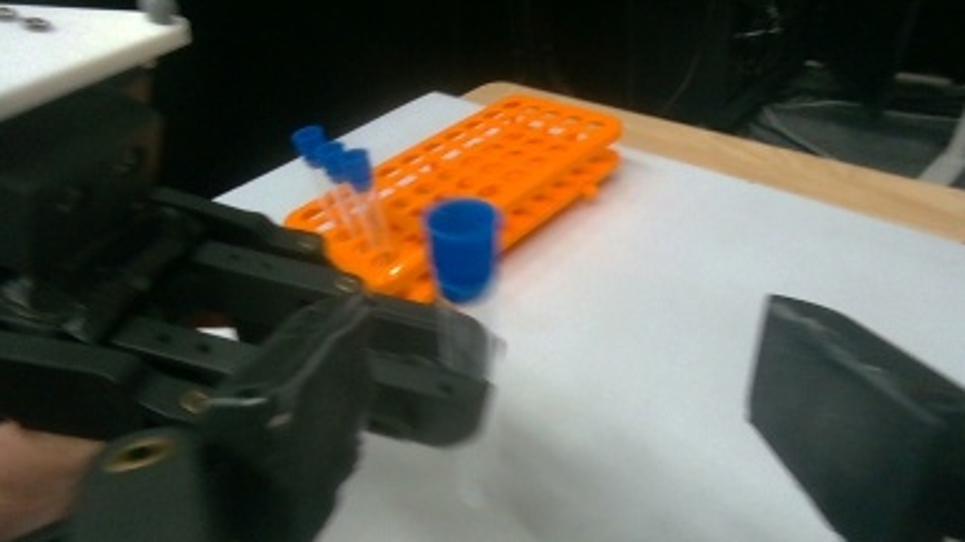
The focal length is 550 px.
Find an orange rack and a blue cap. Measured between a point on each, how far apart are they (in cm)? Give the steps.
Orange rack: pixel (527, 155), depth ≈ 40.2 cm
Blue cap: pixel (464, 218), depth ≈ 11.7 cm
Offset across the image ≈ 9.2 cm
Depth offset = 40.2 − 11.7 = 28.5 cm
Total distance = √(offset across the image² + depth offset²) = √(9.2² + 28.5²) = 29.9 cm
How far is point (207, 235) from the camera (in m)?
0.165
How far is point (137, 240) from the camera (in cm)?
14.9
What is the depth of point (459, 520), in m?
0.250
